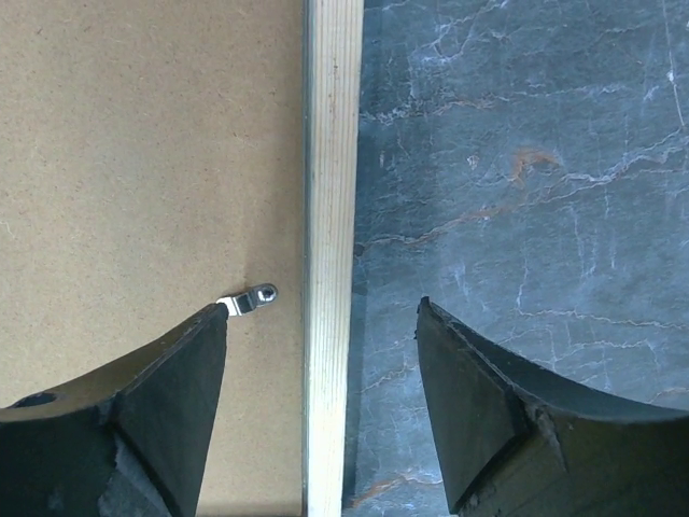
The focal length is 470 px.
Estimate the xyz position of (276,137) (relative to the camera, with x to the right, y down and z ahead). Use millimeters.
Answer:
(-23, -40, 153)

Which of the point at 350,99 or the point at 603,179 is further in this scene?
the point at 603,179

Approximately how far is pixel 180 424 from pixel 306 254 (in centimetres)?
8.1

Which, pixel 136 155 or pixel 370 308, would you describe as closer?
pixel 136 155

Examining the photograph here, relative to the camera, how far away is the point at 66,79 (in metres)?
0.141

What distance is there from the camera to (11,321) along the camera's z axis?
166mm

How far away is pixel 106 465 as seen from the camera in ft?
0.213

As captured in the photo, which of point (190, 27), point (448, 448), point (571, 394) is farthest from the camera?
point (190, 27)

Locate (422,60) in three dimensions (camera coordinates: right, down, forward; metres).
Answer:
(0.026, -0.066, 0.156)

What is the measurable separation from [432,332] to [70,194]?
126mm

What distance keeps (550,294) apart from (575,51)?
3.59 inches

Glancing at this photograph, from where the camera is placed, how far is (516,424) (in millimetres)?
73

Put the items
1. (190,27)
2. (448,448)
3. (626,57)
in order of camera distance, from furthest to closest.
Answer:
(626,57), (190,27), (448,448)

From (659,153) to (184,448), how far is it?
187 mm

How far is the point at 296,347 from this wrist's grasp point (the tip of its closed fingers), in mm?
38

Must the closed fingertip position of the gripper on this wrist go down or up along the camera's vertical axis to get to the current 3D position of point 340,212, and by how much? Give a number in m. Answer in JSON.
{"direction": "up", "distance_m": 0.033}

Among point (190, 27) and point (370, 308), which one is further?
point (370, 308)

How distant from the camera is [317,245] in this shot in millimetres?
162

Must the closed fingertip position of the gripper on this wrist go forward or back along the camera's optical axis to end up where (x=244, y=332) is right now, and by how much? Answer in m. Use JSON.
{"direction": "forward", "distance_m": 0.028}

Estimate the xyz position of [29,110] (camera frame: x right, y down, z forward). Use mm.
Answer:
(-99, -47, 142)

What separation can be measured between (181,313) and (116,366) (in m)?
0.083

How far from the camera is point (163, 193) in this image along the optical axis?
0.156 metres

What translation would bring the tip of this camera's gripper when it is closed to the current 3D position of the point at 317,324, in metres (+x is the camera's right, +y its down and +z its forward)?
(-0.003, 0.007, 0.024)

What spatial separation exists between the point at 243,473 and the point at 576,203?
17.6 centimetres

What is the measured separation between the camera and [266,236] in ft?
0.541

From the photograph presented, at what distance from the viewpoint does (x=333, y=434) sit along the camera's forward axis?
0.193 m

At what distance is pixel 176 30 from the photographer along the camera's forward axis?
141mm
